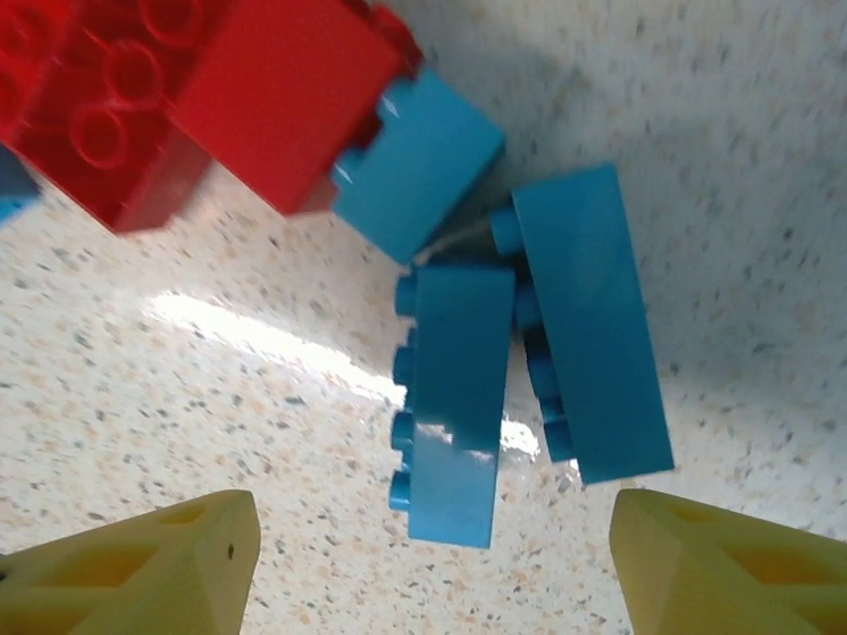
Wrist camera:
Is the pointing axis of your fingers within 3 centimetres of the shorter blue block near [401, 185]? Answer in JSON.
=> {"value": false}
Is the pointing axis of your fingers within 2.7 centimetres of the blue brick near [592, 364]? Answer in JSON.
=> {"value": false}
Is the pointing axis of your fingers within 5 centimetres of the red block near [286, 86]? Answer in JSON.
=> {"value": false}
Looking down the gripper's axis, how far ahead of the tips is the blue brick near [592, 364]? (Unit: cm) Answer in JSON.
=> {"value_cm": 2.0}
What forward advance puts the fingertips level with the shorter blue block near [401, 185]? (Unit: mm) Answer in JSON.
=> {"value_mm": 33}
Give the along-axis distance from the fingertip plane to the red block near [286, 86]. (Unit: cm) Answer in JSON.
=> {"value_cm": 3.9}
